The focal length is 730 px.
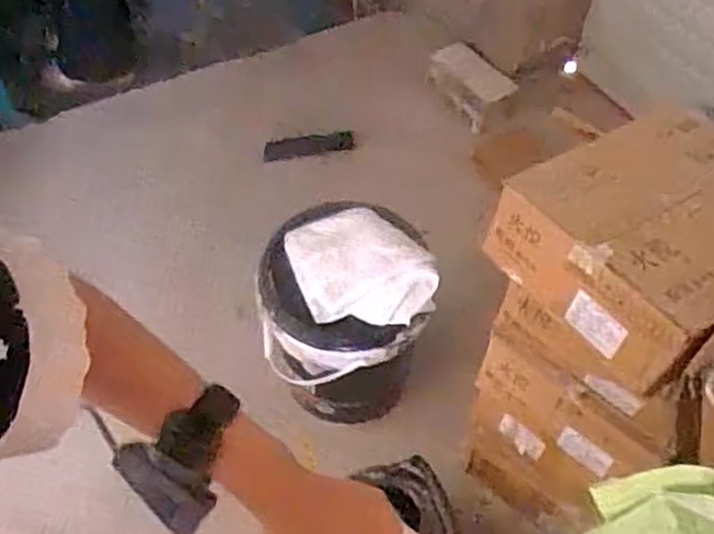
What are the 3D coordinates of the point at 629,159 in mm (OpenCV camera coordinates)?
(411, -163, 1099)

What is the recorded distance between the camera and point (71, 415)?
357mm

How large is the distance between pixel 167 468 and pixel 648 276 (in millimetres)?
659

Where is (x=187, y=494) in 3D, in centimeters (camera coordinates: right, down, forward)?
(-10.9, 14.6, 47.3)

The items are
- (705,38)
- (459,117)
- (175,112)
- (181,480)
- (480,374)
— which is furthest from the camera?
(175,112)

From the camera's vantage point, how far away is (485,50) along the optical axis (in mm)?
1902

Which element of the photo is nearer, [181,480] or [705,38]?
[181,480]

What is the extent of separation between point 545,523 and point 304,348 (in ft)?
1.81

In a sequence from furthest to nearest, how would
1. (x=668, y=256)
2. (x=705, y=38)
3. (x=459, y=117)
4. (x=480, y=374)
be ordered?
(x=459, y=117), (x=705, y=38), (x=480, y=374), (x=668, y=256)

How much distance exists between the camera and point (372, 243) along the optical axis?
124.5 centimetres

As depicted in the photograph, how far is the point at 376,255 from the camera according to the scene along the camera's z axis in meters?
1.23

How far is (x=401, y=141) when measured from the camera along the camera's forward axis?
79.58 inches

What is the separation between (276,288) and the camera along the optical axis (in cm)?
124.2

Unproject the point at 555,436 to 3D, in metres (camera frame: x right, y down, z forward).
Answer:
(0.306, 0.260, 1.141)

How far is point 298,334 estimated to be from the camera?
1.19m

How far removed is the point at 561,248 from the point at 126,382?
64.7cm

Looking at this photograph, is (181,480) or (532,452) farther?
(532,452)

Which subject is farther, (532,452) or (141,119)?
(141,119)

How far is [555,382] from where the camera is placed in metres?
1.10

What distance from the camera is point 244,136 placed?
2180mm

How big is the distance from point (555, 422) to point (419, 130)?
1071 mm

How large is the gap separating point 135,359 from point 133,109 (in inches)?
75.02

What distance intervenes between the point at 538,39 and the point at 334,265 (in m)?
0.98
